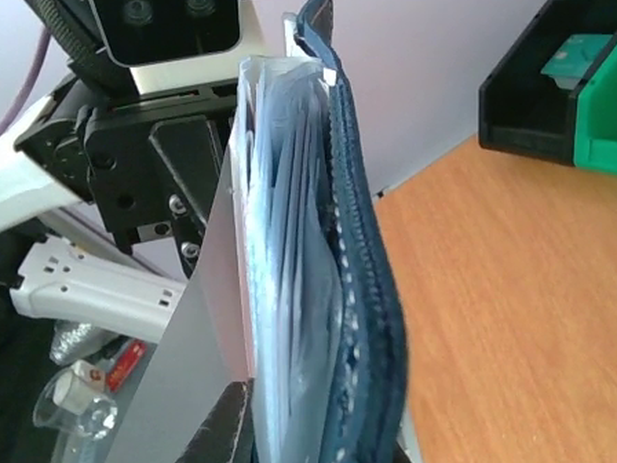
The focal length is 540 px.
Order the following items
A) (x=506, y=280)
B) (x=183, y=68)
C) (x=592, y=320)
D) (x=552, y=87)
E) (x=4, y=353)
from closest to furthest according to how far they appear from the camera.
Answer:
(x=183, y=68), (x=592, y=320), (x=506, y=280), (x=552, y=87), (x=4, y=353)

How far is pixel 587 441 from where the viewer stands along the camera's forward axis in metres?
0.40

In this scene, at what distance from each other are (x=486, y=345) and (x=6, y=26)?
2.007ft

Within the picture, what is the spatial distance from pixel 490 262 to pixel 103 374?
67.1cm

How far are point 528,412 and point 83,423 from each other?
2.182 ft

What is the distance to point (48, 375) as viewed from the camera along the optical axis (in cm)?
312.2

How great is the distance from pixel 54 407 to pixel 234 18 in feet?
2.71

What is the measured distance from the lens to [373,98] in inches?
28.01

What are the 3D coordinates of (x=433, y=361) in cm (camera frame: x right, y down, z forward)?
(11.9, 12.4, 52.4)

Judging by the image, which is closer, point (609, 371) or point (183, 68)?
point (183, 68)

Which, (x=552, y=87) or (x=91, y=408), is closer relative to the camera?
(x=552, y=87)

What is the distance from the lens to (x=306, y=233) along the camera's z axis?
0.08 meters

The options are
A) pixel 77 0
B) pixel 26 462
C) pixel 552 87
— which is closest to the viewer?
pixel 77 0

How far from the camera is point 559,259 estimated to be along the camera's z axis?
1.636 ft

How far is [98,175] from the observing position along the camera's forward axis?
0.19 m

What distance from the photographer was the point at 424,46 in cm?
67.1

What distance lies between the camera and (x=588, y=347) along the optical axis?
1.431 ft

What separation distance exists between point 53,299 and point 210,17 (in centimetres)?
36.9

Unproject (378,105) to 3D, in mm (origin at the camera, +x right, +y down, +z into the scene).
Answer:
(92, -167, 718)

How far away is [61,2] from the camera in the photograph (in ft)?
0.73

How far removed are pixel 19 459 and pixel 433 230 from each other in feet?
9.67

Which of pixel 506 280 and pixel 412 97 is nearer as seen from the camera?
pixel 506 280

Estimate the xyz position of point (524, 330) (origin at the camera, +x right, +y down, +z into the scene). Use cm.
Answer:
(18.8, 8.6, 48.1)
